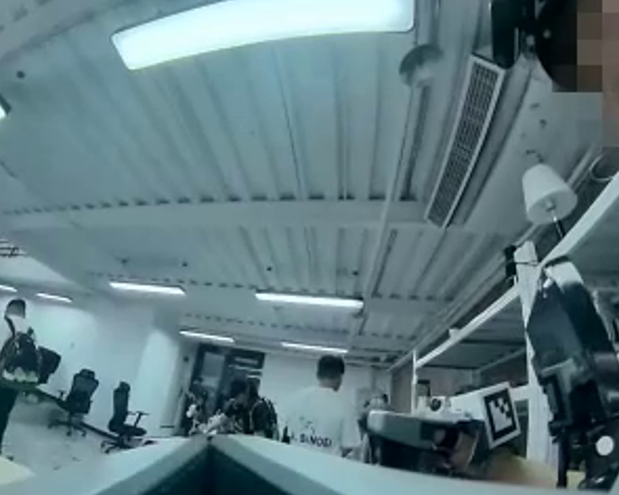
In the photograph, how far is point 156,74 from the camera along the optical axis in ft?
5.270

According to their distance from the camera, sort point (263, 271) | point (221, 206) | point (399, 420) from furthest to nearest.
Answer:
1. point (263, 271)
2. point (221, 206)
3. point (399, 420)

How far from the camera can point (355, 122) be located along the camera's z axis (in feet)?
6.442

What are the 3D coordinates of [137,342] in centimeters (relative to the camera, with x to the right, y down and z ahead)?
(-272.1, 157.2, 445.1)

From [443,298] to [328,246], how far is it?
1927mm

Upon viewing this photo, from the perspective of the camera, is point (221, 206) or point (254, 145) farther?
point (221, 206)

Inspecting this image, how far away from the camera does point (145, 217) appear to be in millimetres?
2772

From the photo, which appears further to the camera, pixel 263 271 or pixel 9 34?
pixel 263 271

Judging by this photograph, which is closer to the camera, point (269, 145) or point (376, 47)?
point (376, 47)

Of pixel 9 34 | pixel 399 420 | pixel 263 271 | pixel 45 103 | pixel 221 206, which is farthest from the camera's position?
pixel 263 271

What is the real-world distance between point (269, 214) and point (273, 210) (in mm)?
50

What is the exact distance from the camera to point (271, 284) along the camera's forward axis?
4318 millimetres

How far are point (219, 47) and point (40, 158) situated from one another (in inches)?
89.65

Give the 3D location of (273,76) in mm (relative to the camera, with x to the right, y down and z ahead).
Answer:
(-154, -954, 1683)

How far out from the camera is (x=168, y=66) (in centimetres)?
156.8

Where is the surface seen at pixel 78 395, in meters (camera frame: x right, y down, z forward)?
(-3.760, 2.560, 4.029)

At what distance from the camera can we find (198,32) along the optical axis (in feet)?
3.519

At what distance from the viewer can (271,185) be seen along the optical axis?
252.6 centimetres

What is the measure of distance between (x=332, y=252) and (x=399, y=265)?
0.749m

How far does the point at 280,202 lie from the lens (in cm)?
266.1

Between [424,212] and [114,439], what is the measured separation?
557.2cm

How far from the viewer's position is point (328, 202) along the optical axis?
262.8cm

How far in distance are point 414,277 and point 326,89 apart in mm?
2570
